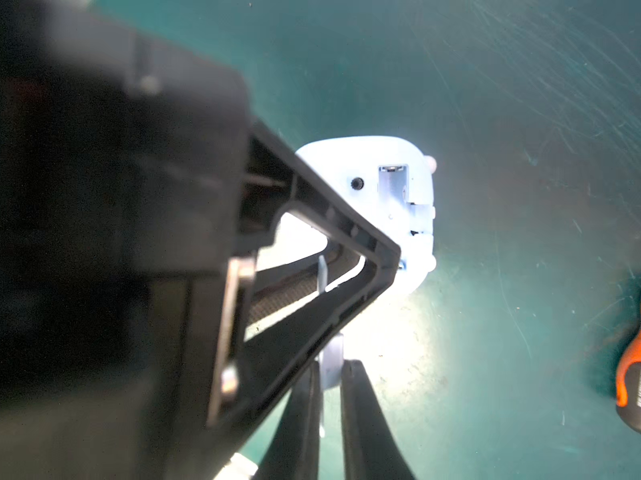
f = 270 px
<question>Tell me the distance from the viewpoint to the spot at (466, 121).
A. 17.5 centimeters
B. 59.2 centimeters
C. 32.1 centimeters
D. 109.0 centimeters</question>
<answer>A</answer>
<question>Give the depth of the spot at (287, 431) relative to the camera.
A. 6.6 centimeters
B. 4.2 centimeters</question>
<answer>A</answer>
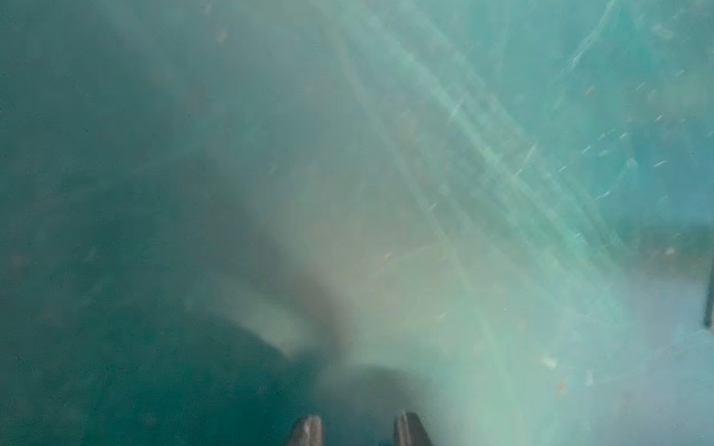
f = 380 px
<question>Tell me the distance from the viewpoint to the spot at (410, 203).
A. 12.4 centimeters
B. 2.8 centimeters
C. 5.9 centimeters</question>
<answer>A</answer>
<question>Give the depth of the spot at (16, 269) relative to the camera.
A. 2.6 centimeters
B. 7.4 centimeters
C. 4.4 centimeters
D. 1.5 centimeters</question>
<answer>B</answer>
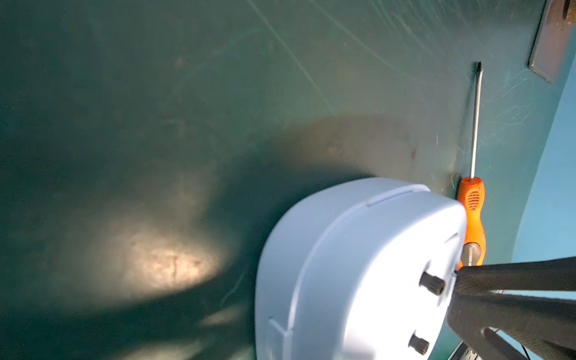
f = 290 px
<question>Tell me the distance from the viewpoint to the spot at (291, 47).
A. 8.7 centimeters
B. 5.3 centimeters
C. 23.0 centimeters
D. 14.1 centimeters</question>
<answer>A</answer>
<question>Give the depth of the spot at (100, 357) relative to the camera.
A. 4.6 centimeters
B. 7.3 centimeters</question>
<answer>B</answer>
